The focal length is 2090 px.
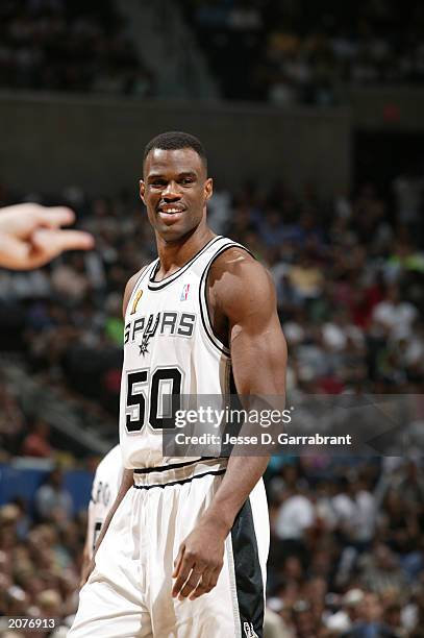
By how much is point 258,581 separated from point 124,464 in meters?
0.70

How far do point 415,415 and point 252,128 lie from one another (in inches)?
867

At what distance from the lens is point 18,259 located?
986cm

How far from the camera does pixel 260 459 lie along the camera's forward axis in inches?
244

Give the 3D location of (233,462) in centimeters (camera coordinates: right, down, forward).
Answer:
(6, 43, 620)

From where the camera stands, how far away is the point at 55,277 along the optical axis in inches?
947

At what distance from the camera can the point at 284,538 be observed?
18944 mm

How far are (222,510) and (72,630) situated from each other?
0.62 metres

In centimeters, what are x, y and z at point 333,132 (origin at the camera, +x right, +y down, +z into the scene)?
(188, -287, 3223)

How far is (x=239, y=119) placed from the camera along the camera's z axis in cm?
3140

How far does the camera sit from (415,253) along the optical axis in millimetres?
29083

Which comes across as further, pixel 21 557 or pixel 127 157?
pixel 127 157

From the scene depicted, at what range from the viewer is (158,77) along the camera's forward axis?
32026 mm

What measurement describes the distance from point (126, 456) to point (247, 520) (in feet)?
1.66

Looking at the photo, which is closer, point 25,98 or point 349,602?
point 349,602

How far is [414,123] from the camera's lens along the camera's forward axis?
33788 mm

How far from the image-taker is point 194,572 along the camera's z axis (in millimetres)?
5978

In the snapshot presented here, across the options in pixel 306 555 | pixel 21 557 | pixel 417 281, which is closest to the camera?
pixel 21 557

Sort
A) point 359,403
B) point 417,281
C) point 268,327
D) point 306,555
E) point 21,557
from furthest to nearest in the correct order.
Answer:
point 417,281
point 306,555
point 21,557
point 359,403
point 268,327

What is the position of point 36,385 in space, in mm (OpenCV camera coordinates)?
(-1839, 695, 21951)

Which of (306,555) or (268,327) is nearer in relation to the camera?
(268,327)

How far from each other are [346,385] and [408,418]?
1250 cm

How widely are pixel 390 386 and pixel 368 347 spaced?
140cm
